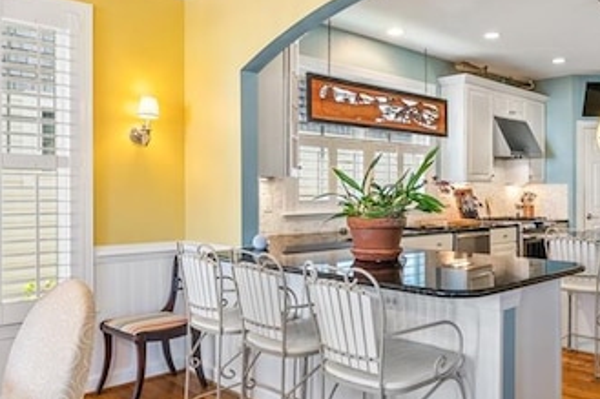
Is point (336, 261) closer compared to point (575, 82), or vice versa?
point (336, 261)

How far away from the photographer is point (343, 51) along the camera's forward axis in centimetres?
506

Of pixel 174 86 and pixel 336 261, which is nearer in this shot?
pixel 336 261

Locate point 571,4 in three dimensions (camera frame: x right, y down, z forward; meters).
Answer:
(2.20, -1.59, 4.07)

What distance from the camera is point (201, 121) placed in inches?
160

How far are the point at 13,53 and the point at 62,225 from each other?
1.06 m

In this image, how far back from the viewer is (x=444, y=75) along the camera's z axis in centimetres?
598

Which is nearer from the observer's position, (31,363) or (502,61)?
(31,363)

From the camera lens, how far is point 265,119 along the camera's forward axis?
12.8 ft

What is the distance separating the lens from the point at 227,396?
371 cm

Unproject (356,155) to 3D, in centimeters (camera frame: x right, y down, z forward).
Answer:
(57, -43, 527)

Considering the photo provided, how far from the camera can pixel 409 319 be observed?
2526 mm

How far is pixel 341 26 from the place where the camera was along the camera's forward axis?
4.96 metres

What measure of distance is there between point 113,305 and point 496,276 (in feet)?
8.97

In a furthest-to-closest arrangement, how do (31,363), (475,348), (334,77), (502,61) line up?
1. (502,61)
2. (334,77)
3. (475,348)
4. (31,363)

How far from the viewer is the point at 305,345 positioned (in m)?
2.47

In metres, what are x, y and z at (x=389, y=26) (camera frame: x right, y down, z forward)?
(0.83, -1.59, 4.91)

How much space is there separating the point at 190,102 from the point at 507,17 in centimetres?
274

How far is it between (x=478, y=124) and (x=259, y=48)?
339cm

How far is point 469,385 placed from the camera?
2221mm

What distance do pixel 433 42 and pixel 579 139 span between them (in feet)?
9.24

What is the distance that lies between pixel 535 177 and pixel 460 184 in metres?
1.46

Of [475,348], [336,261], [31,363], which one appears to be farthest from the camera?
[336,261]
